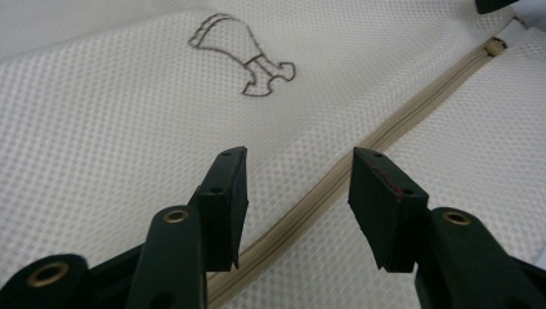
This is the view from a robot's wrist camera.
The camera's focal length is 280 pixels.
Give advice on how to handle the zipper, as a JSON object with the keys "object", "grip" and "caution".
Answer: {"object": "zipper", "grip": "pinch the slider or its pull gently and move it along the track", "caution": "keep the fabric taut and clear of the teeth so it does not snag"}
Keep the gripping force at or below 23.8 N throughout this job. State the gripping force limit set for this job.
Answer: The gripping force limit is 23.8 N.
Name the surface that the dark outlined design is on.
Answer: On the white textured fabric.
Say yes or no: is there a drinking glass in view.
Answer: No, there isn't one.
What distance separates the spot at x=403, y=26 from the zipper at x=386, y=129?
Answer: ~12.0 centimeters
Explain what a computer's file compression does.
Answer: File compression encodes data more compactly so that it takes up less storage space or transfers faster.
